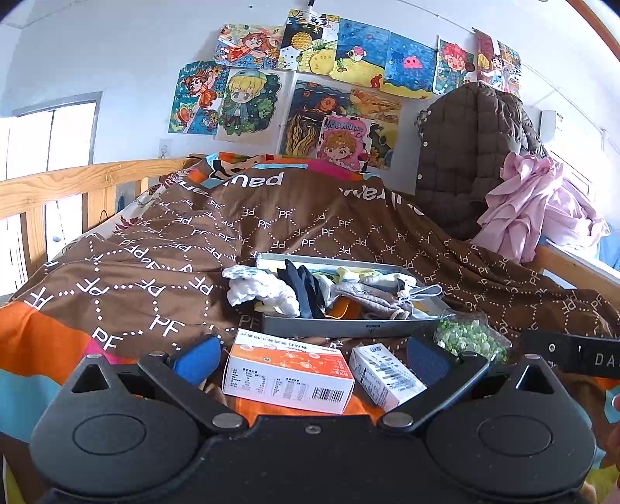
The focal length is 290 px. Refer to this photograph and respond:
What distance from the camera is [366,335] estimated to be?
17.25 inches

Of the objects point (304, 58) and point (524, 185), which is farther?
point (304, 58)

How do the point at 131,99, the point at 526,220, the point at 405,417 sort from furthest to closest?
the point at 131,99, the point at 526,220, the point at 405,417

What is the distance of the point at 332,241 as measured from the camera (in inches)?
29.50

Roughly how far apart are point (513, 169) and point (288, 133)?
938 millimetres

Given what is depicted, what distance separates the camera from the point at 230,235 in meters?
0.630

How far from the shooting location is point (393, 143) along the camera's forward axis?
126.0 cm

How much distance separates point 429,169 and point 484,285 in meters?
0.605

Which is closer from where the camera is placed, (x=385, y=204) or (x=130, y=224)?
(x=130, y=224)

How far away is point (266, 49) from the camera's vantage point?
1047mm

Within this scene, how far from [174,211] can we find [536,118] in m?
1.990

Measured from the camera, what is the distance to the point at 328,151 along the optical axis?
4.090 ft

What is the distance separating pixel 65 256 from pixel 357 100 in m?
1.287

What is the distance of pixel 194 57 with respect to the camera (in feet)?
3.350

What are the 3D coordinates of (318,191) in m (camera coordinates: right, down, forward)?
(0.013, -0.228, 0.851)

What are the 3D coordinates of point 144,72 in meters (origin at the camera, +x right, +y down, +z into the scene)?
(-0.843, -0.970, 1.010)

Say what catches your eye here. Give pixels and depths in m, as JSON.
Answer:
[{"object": "orange-and-white box", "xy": [289, 370], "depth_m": 0.262}, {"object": "white glove", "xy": [258, 287], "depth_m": 0.381}]

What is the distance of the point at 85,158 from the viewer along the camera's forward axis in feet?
3.685
